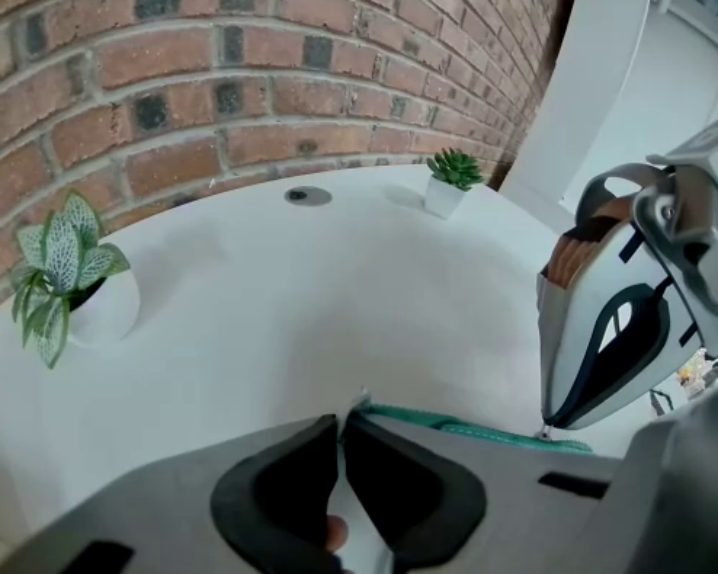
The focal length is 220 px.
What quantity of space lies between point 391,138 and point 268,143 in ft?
0.807

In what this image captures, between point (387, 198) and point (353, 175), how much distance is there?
87mm

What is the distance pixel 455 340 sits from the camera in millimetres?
156

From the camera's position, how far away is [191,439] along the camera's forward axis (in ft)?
0.249

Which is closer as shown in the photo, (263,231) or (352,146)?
(263,231)

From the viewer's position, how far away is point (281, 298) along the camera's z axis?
15.0 centimetres

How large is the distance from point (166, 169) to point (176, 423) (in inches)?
10.09

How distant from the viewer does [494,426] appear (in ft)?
0.377

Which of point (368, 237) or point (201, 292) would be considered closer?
point (201, 292)

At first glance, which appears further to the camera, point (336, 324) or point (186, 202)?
point (186, 202)

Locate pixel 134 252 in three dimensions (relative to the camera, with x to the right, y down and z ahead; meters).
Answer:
(-0.213, -0.040, 0.150)

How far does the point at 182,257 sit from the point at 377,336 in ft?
0.580

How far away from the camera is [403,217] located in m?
0.271

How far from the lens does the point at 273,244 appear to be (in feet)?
0.618

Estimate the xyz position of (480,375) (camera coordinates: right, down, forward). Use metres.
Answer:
(0.087, 0.061, 0.139)

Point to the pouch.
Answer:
(476, 426)

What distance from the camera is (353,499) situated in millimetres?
80

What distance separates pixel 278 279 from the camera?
16.1 centimetres
